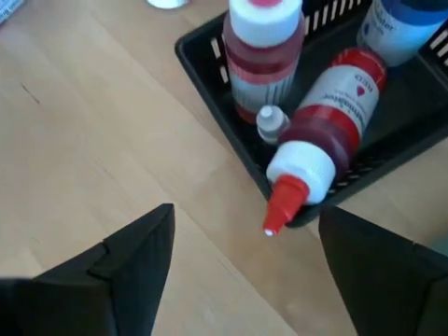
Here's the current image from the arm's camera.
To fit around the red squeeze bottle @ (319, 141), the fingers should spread 3.1 cm.
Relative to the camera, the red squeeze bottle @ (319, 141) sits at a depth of 13.4 cm.
